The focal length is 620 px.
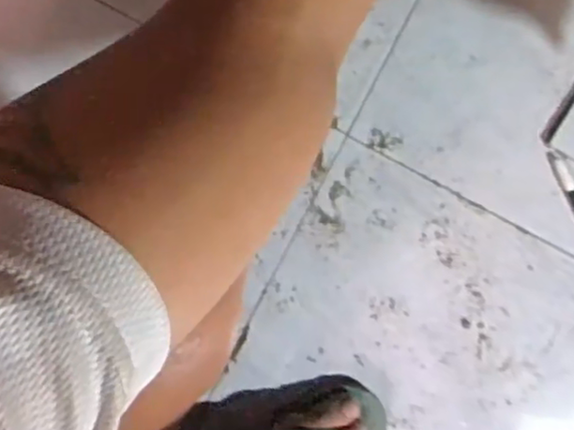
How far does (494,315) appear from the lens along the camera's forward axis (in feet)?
2.274

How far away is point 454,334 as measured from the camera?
2.261ft

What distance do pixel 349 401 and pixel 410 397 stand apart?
2.77 inches

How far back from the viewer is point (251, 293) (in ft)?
2.134

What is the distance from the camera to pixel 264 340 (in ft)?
2.165

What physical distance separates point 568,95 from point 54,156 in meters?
0.656

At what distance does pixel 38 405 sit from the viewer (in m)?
0.130

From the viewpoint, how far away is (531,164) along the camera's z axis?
686mm

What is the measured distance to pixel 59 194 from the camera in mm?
142

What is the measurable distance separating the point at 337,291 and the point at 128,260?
0.534m

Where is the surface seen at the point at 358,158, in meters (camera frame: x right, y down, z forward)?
(0.070, -0.060, 0.654)

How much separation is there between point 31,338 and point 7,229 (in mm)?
26

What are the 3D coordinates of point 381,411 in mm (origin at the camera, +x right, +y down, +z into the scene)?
(88, 193, 667)

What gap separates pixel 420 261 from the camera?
679 mm

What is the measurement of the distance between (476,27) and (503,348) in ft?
1.095

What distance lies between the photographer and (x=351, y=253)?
665mm

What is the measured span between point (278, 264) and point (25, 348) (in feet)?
1.725

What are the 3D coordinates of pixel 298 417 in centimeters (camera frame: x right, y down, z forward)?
(0.6, 19.5, 63.8)
